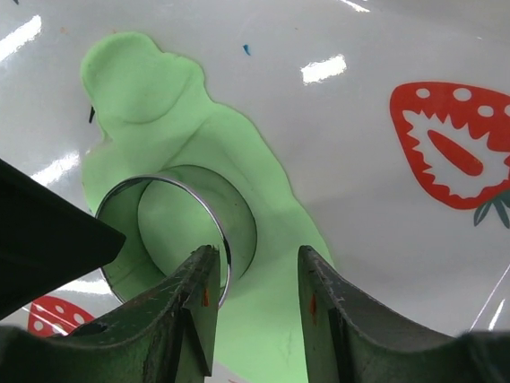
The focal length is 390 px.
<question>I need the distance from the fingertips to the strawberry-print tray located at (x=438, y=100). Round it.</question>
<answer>Roughly 9 centimeters.</answer>
